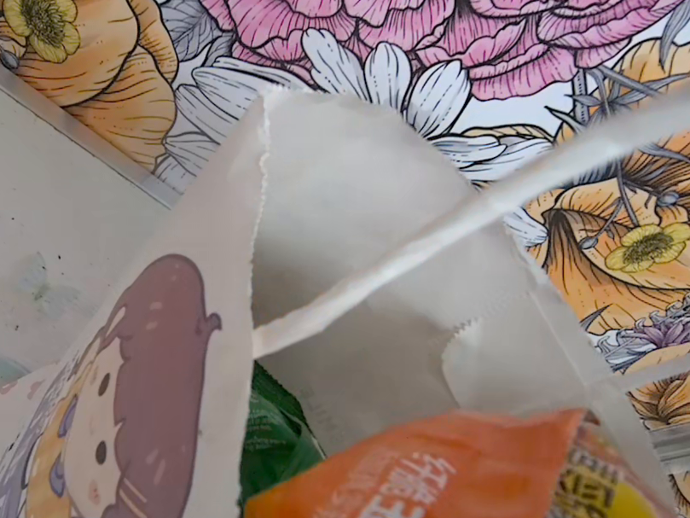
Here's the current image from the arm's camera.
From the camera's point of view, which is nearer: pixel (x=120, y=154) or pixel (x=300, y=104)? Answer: pixel (x=300, y=104)
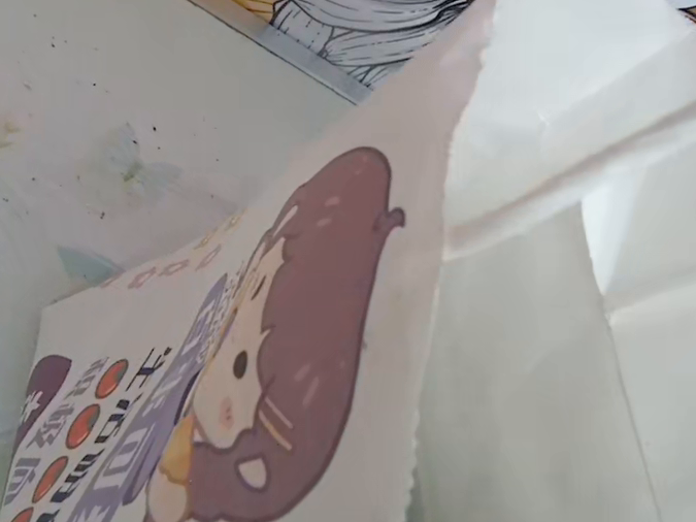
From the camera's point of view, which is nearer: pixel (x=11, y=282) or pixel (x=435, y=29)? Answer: pixel (x=11, y=282)
